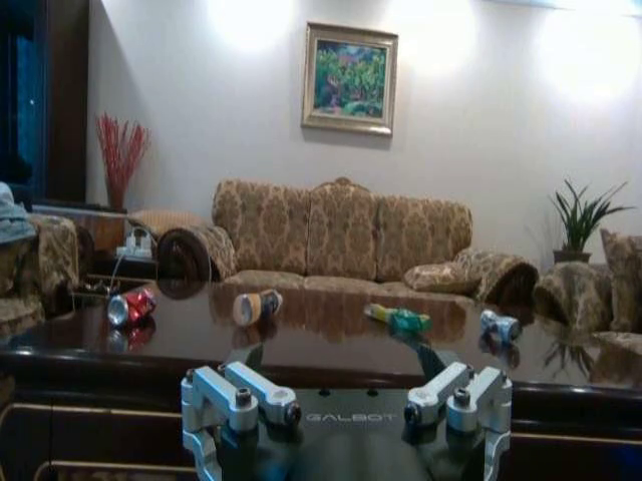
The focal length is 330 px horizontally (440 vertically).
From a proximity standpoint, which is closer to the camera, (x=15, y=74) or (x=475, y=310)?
(x=475, y=310)

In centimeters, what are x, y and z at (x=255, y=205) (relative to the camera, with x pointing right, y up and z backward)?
(-53.6, 24.5, -253.5)

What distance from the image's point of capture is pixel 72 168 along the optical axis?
2.61 metres

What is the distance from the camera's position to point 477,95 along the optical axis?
2.86 meters

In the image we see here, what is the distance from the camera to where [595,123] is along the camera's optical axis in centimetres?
291.7

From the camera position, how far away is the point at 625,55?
114.47 inches

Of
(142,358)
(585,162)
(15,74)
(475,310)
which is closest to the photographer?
(142,358)

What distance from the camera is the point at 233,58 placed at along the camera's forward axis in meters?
2.78

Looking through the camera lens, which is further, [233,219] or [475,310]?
[233,219]

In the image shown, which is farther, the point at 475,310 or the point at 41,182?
the point at 41,182

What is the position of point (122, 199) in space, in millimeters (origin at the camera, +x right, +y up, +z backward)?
(-1650, 296, -2652)

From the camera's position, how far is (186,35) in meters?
2.75

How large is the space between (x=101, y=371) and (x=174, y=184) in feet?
7.74

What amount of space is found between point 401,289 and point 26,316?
1875 mm

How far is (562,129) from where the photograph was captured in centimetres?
290.2

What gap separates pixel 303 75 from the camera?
279.3cm

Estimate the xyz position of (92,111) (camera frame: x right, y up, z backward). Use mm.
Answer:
(-1961, 867, -2734)

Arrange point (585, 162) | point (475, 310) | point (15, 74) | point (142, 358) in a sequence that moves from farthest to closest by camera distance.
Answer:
point (585, 162), point (15, 74), point (475, 310), point (142, 358)

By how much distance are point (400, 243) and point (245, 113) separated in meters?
1.55

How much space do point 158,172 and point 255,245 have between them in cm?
105.0

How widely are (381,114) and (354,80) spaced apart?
32.2 cm

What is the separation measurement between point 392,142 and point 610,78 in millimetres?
2024

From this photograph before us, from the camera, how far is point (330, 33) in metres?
2.78
